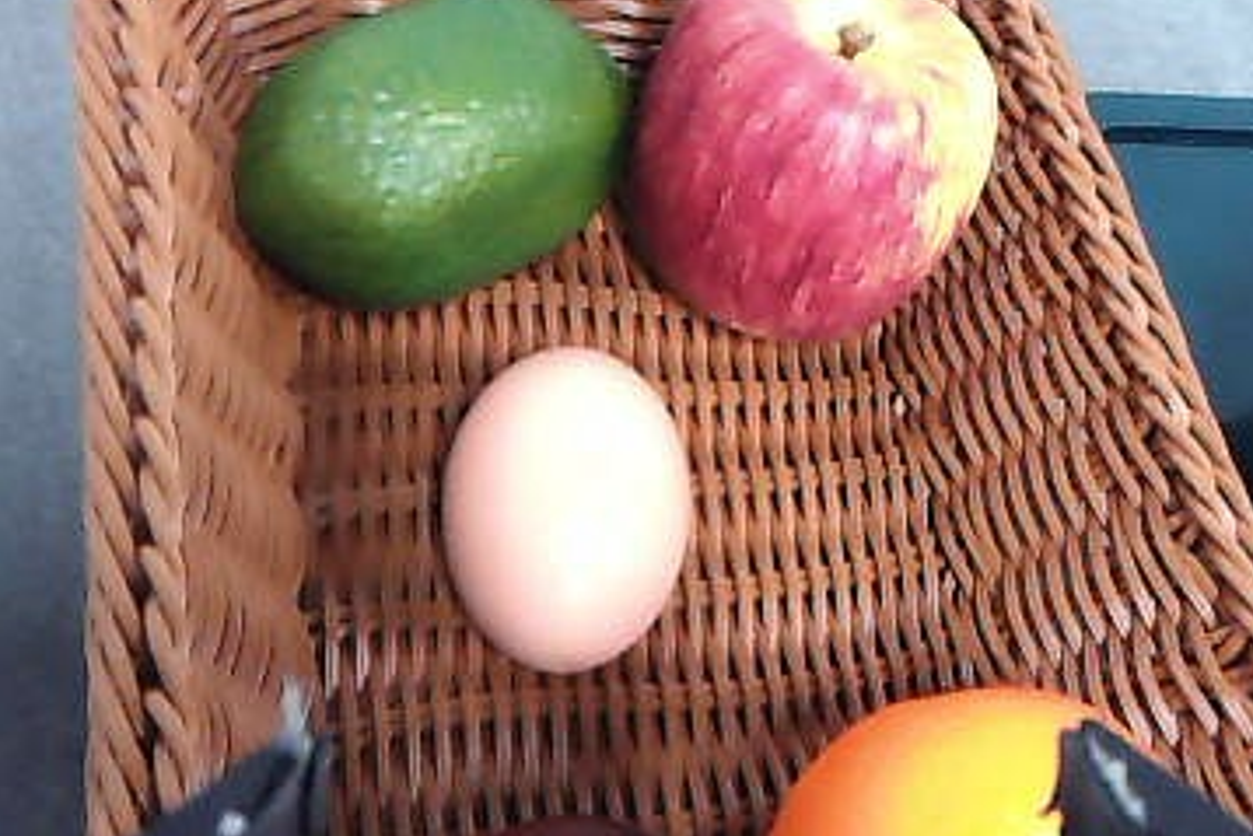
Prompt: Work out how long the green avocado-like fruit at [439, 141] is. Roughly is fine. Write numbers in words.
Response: eight centimetres

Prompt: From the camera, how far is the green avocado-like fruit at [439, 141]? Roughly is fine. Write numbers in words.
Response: twenty-eight centimetres

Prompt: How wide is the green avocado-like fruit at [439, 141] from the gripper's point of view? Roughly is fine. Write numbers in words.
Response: five centimetres

